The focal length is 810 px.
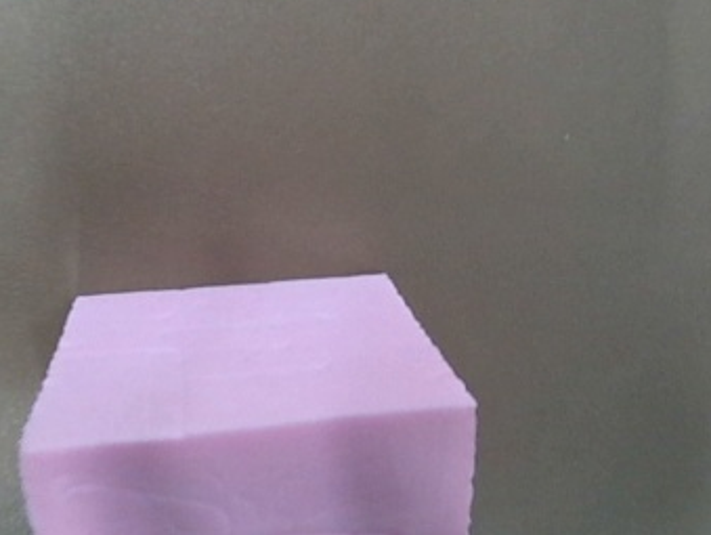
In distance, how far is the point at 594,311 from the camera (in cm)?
18.2

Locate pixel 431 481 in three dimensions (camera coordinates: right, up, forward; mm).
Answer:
(10, -29, 112)

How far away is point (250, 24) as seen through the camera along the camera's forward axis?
14.9cm

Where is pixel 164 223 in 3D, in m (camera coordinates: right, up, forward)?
(-0.037, 0.009, 0.158)

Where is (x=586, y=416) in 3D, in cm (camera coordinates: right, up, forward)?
(5.4, -3.5, 19.0)

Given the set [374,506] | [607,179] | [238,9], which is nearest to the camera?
[374,506]

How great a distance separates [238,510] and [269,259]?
0.066 metres

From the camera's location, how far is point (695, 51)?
167 mm

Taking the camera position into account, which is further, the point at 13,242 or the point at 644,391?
the point at 644,391

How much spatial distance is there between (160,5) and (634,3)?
92mm

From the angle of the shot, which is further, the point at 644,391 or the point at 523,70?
the point at 644,391

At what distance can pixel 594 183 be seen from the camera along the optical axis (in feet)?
0.564

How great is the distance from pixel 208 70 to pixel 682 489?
152 mm

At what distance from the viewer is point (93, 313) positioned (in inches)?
5.78

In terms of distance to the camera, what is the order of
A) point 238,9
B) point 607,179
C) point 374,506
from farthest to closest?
point 607,179
point 238,9
point 374,506

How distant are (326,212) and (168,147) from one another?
0.033 metres

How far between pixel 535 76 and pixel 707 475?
11.2cm

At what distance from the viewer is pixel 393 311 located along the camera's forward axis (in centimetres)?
14.4

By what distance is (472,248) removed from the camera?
0.172 m

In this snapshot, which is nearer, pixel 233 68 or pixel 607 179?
pixel 233 68

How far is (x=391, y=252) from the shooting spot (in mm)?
168

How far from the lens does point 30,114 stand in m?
0.147
